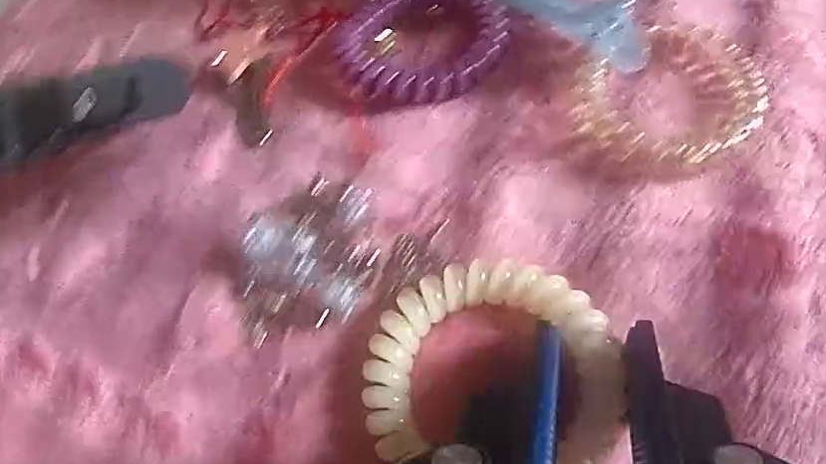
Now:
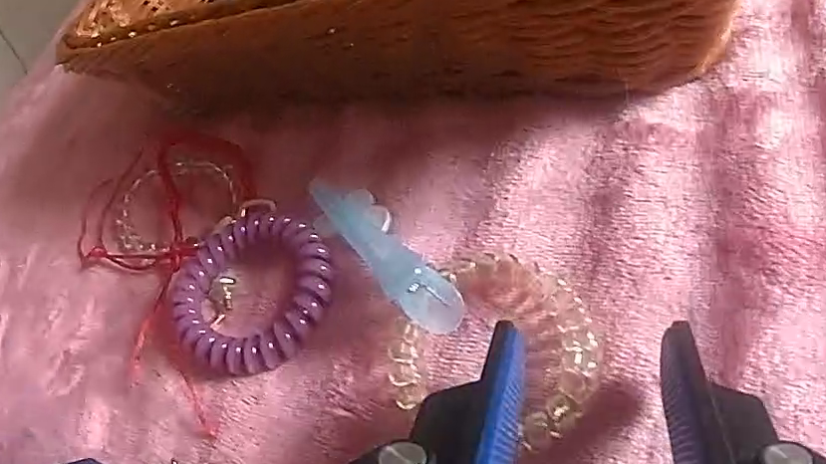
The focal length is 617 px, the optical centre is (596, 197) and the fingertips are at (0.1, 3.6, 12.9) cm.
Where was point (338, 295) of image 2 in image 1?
[515, 46]
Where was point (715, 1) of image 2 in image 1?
out of view
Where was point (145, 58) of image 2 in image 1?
out of view
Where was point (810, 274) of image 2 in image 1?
out of view
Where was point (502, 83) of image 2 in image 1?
out of view
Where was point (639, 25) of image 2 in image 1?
out of view
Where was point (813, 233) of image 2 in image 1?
out of view
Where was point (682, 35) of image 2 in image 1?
out of view
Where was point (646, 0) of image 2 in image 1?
out of view
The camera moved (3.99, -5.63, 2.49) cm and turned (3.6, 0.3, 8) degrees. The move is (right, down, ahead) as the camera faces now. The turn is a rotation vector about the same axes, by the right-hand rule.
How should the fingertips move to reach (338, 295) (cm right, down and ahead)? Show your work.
Match in image 1: (515, 46)
Lens distortion: significant, but it mostly cancels in the depth
Corrected for the turn = (515, 46) rotated by (-3.6, -0.3, -8) degrees = (495, 99)
Parallax in y = 99 − 295 = -196 px
Pixels from centre = 99 − 197 = -98 px
Depth = (focal length × move down − pixels from centre × move ahead) ÷ parallax = (617 × (-5.63) − (-98) × 2.49) ÷ (-196) = (-3473.71 − (-244.02)) ÷ (-196) = -3229.69 ÷ (-196) = 16.5 cm
Right of the camera ≈ -7.5 cm
Down from the camera ≈ 2.8 cm
Offset = (right, down, depth) − fingertips = (-7.5, 2.8, 16.5) − (0.1, 3.6, 12.9) = (-7.6, -0.8, 3.6) cm
Would closing now pinch that exact spot? no
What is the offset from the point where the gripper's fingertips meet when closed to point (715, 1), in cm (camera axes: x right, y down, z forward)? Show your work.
Match in image 1: out of view, so can't triangulate
Depth by eye ≈ 14.3 cm
Right of the camera ≈ 2.9 cm
Down from the camera ≈ -4.8 cm
Offset = (right, down, depth) − fingertips = (2.9, -4.8, 14.3) − (0.1, 3.6, 12.9) = (2.8, -8.4, 1.4) cm
Would closing now pinch that exact spot? no
